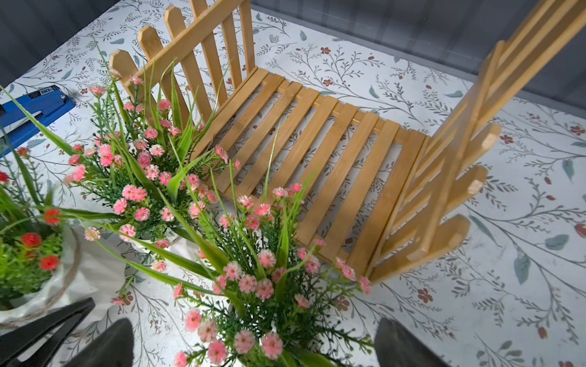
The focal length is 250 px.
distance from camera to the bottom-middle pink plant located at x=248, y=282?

around 139 mm

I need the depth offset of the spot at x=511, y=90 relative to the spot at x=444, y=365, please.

around 116 mm

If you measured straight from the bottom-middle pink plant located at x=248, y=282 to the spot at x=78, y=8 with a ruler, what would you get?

around 744 mm

